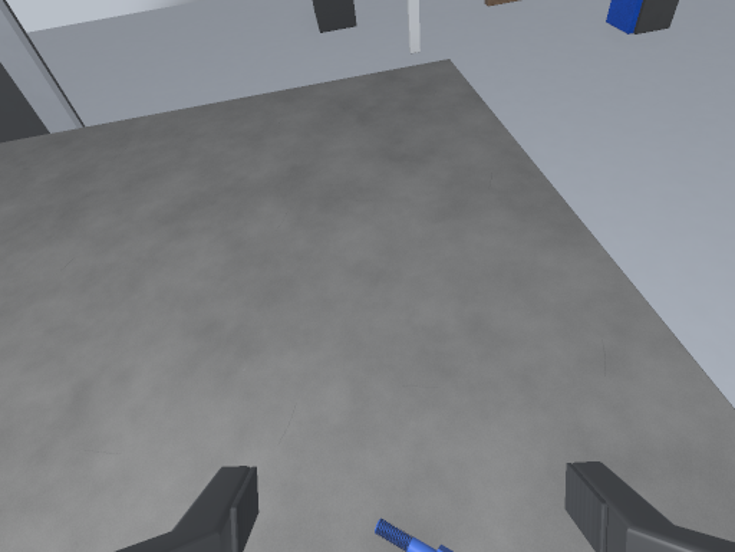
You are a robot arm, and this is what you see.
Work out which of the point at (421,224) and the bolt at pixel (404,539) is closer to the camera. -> Should be the bolt at pixel (404,539).
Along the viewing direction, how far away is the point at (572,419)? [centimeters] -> 25.0 centimeters.
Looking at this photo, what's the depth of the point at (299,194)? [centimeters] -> Somewhere near 43.8 centimeters.
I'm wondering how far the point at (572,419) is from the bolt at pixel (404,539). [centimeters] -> Around 11.7 centimeters.
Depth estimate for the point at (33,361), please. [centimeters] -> Approximately 32.8 centimeters.
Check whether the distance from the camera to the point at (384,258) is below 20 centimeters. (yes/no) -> no
